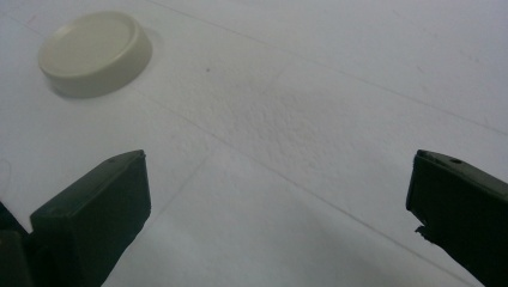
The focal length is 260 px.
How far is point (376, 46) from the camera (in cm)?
20.3
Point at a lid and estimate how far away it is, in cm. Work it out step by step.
Location: (94, 54)
Edges: (50, 80), (142, 28)
Size in the image = √((142 − 50)² + (80 − 28)²) = 106 px
Physical size ≈ 7.9 cm
Depth = focal length × physical size / size in the image = 260 × 7.9 / 106 = 19.4 cm
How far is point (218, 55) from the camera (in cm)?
21.3
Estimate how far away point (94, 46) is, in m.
0.205
